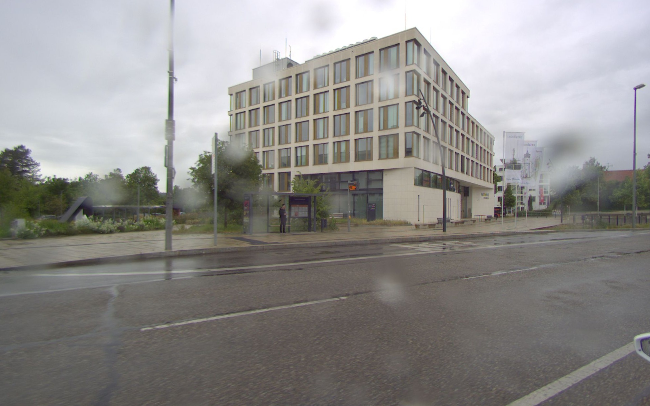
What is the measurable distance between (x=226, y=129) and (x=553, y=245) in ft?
169

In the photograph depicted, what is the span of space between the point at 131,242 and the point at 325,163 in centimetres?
3233

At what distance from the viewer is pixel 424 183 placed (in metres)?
39.4

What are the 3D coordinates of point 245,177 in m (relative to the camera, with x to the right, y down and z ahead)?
(-5.60, -1.82, 22.68)

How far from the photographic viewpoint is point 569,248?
11.5 meters

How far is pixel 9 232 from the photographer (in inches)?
737

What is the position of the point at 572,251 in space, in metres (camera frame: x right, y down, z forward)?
(8.08, 1.45, 10.99)

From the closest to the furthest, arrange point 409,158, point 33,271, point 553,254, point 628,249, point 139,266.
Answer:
point 33,271 → point 139,266 → point 553,254 → point 628,249 → point 409,158

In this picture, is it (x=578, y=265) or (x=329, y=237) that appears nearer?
(x=578, y=265)

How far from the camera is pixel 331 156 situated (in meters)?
42.8

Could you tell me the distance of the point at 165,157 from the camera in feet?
34.4

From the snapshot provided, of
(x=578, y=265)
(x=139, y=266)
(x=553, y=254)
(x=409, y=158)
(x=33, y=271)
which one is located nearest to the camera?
(x=33, y=271)

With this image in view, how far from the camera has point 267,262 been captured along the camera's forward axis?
27.8 feet

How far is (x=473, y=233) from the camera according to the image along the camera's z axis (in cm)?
1724

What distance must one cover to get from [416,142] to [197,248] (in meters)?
32.0

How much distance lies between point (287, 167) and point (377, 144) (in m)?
14.1

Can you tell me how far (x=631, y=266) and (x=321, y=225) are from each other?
1773 centimetres

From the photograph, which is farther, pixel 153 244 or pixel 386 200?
pixel 386 200

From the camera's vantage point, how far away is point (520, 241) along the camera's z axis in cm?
1377

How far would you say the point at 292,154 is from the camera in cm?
4663

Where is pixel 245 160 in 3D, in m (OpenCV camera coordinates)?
(-5.16, -2.70, 20.92)

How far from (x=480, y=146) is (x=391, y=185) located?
3522cm

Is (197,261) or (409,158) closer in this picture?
(197,261)
